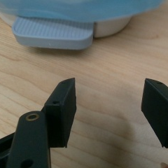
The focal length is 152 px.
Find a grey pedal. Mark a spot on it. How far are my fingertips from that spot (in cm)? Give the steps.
Where the fingertips would meet: at (106, 95), depth ≈ 11.2 cm
Grey pedal: at (52, 33), depth ≈ 12.2 cm
Ahead = object depth − fingertip depth = 12.2 − 11.2 = 1.0 cm
Right of the fingertips ≈ -4.2 cm
Down from the fingertips ≈ -4.9 cm
Straight-line distance = √(ahead² + right² + down²) = √(1.0² + (-4.2)² + (-4.9)²) = 6.5 cm
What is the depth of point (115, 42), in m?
0.167
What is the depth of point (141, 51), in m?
0.162
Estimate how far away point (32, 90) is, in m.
0.132
